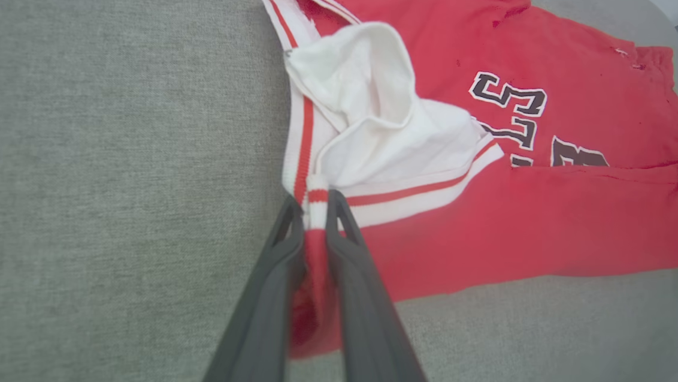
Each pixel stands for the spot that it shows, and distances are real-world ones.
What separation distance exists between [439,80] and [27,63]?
23.5 cm

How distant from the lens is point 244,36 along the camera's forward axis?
17.0cm

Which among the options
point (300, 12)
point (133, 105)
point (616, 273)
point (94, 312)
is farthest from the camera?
point (616, 273)

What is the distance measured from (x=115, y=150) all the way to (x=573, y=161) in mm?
304

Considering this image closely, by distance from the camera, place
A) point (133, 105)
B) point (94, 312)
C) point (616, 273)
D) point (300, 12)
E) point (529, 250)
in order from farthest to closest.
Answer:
point (616, 273)
point (529, 250)
point (300, 12)
point (133, 105)
point (94, 312)

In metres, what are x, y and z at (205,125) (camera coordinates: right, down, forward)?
(-0.070, -0.034, 0.150)

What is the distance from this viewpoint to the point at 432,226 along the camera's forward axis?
158 millimetres

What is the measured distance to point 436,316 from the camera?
176mm

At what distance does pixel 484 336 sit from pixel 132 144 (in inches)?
8.90

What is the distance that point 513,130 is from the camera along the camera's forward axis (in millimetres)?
215

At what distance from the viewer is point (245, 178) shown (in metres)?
0.151

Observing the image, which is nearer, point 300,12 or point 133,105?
point 133,105

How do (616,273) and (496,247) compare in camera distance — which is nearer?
(496,247)

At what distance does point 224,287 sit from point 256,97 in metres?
0.101

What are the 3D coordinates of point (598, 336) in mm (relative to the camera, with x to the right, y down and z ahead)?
(197, 111, 226)

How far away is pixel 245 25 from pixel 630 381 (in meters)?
0.397

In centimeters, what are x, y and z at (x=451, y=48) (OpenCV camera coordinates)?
(8.3, -10.4, 21.3)

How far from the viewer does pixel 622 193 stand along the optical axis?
0.236 meters

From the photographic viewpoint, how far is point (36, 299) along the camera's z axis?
114mm

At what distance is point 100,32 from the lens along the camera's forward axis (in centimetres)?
14.4

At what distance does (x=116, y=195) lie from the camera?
13.0cm

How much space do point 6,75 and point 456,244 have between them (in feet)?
0.805

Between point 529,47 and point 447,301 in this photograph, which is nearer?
point 447,301
